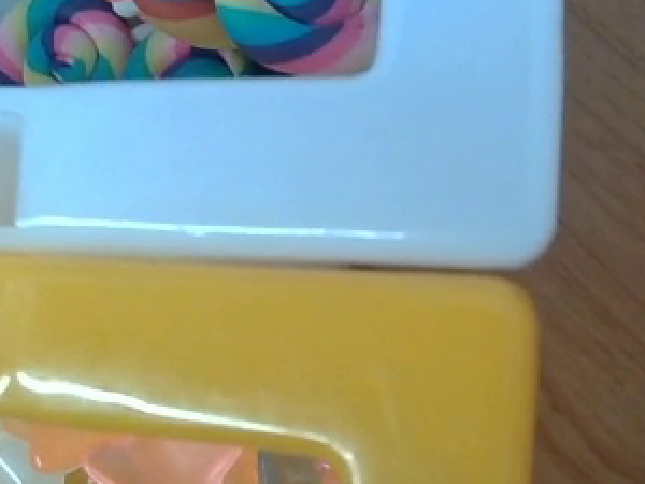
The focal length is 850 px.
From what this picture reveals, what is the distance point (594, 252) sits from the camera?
4.51 inches

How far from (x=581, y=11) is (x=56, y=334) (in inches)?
3.34

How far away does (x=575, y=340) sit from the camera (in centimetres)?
11.4

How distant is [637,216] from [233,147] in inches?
2.55

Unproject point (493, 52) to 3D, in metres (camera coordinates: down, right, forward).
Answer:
(-0.015, 0.014, 0.070)

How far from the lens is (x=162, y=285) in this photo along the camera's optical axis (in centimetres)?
7.2

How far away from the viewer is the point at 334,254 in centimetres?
7.2

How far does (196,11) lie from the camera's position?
12.8 cm

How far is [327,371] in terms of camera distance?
0.219 feet

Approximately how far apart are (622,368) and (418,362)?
0.06 metres

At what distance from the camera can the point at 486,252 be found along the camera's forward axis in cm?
6.8

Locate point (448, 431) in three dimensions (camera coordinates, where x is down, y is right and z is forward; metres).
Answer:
(0.015, 0.010, 0.064)

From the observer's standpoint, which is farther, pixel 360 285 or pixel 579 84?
pixel 579 84

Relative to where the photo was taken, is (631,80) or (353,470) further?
(631,80)

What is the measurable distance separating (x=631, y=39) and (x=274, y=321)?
0.08 m

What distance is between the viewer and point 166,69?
13.2cm

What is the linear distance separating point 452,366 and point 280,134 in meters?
0.03

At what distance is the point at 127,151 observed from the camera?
0.249 ft

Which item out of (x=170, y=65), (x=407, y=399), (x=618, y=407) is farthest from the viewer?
(x=170, y=65)

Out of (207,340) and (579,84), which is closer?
(207,340)

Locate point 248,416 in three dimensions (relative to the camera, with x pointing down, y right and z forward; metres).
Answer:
(0.014, -0.006, 0.069)

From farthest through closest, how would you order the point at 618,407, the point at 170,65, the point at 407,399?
the point at 170,65, the point at 618,407, the point at 407,399
